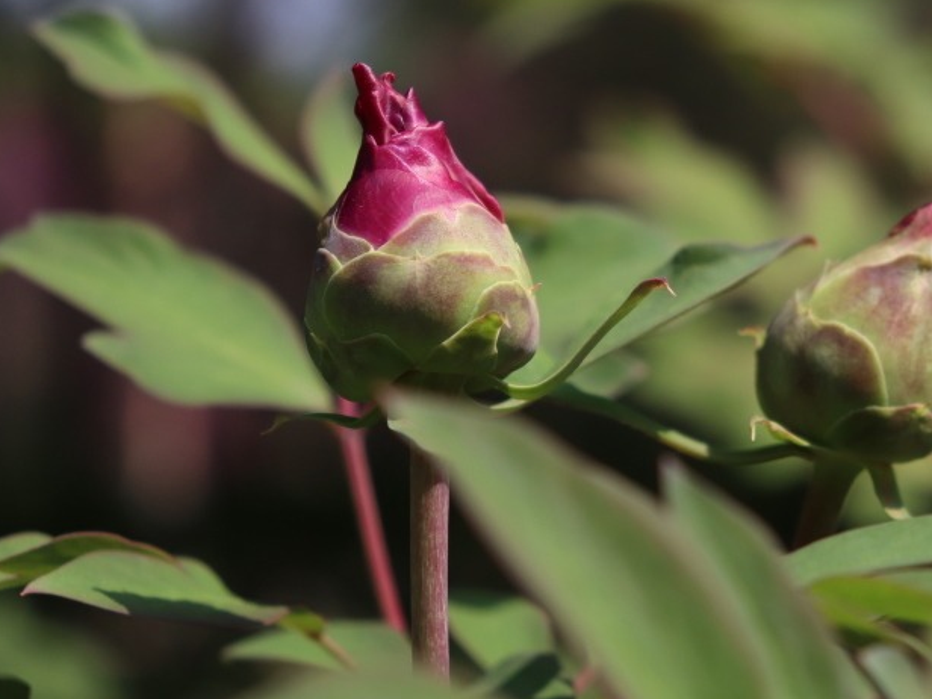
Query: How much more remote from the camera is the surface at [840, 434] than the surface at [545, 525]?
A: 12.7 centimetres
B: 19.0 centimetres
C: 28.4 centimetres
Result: A
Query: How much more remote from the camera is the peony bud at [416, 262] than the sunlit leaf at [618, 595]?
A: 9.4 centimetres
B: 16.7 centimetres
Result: A
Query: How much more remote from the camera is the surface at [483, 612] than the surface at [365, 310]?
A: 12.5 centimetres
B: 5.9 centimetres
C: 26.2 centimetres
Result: A
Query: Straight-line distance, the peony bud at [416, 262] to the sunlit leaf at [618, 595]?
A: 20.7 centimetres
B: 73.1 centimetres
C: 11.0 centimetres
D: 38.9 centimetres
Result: C
